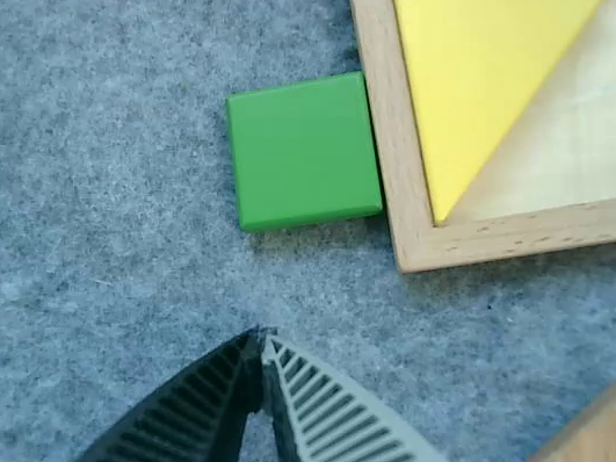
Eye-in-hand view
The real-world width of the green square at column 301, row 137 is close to 33 mm.
